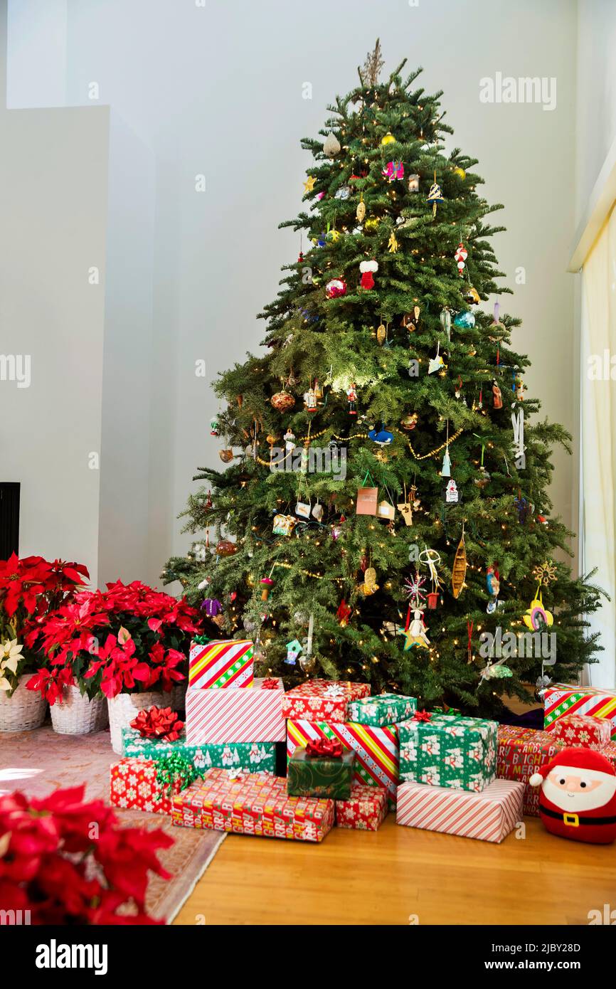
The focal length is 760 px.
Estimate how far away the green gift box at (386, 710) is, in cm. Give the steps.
Edge pixels: (347, 716), (416, 704)
Actual size: about 24.7 cm
Size in the image = sqrt((416 - 347)^2 + (716 - 704)^2) = 70 px
Distance from the camera = focal length * actual size / size in the image = 760 * 24.7 / 70 = 268.2 cm
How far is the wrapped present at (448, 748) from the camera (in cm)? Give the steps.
Edge pixels: (398, 751), (497, 751)
Actual size: about 32.3 cm
Size in the image = 497 - 398 = 99 px
Distance from the camera = focal length * actual size / size in the image = 760 * 32.3 / 99 = 248.0 cm
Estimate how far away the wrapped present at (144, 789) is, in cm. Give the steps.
Edge pixels: (109, 787), (180, 787)
Actual size: about 23.3 cm
Size in the image = 180 - 109 = 71 px
Distance from the camera = focal length * actual size / size in the image = 760 * 23.3 / 71 = 249.4 cm
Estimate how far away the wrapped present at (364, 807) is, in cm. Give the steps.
Edge pixels: (335, 807), (387, 807)
Actual size: about 16.9 cm
Size in the image = 387 - 335 = 52 px
Distance from the camera = focal length * actual size / size in the image = 760 * 16.9 / 52 = 247.0 cm
